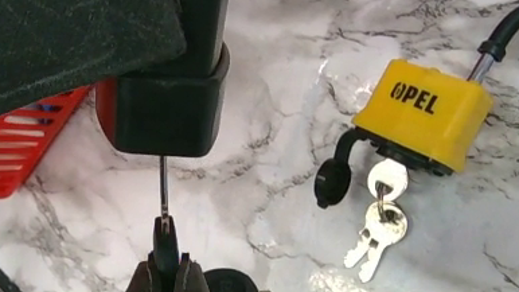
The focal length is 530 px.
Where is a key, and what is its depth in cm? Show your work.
Position in the image: (378, 234)
Endpoints: (351, 266), (398, 207)
Size in the image = √((398 − 351)² + (266 − 207)²) = 75 px
True size ≈ 3.7 cm
Depth = focal length × true size ÷ size in the image = 530 × 3.7 ÷ 75 = 26.1 cm
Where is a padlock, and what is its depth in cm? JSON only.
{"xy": [424, 116], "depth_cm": 21.5}
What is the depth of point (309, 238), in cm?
28.1
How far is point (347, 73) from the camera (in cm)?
26.9
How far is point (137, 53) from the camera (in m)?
0.091
